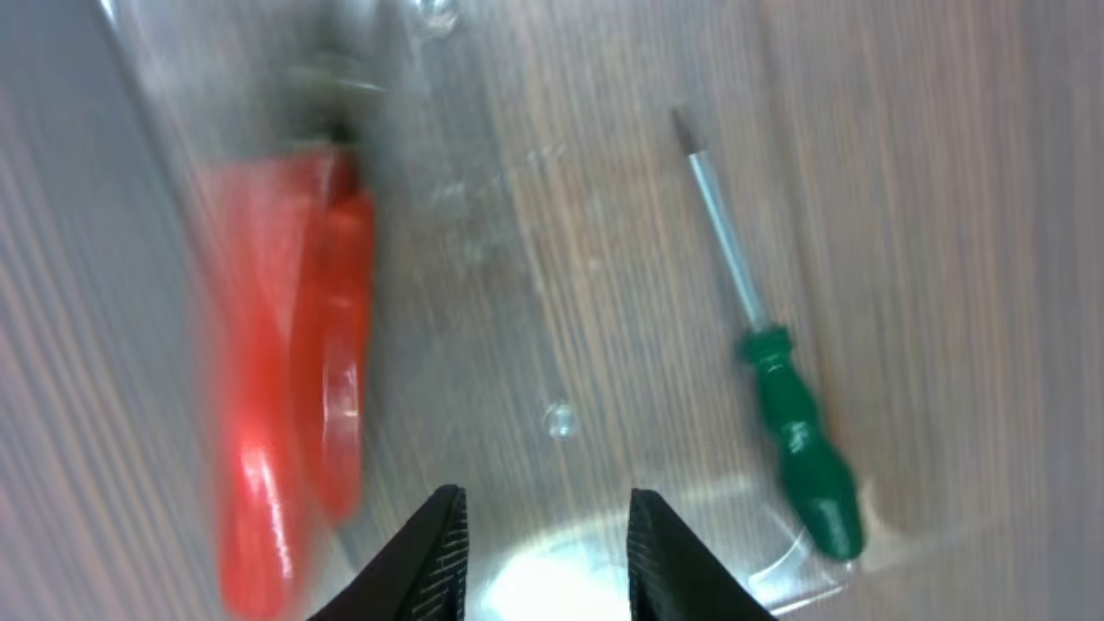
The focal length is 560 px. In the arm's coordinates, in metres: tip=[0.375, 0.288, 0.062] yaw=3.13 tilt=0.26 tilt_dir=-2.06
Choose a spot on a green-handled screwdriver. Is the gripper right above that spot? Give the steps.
Green-handled screwdriver: at (818, 482)
Going straight down, the gripper lands at: (517, 377)
Offset right in the image ≈ 0.093 m
Offset up in the image ≈ -0.034 m
Image right, in the arm's axes = (cos(yaw), sin(yaw)) = (cos(3.13), sin(3.13)) = (-1.000, 0.012)
Image up, in the arm's axes = (-sin(yaw), cos(yaw)) = (-0.012, -1.000)
Move = offset right × image right + offset up × image up = 0.093 × (-1.000, 0.012) + (-0.034) × (-0.012, -1.000) = (-0.093, 0.035) m
Target = tip + move = (0.375, 0.288) + (-0.093, 0.035) = (0.282, 0.323) m
Length of the move = √((-0.093)² + 0.035²) = 0.099 m
Lined up (within 0.02 m)? 0.099 ≥ 0.02, so no
